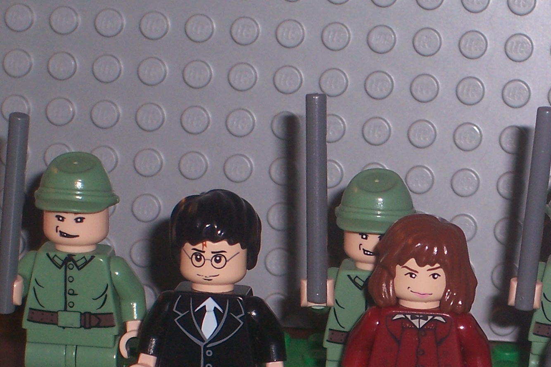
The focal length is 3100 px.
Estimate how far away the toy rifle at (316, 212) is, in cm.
47.7
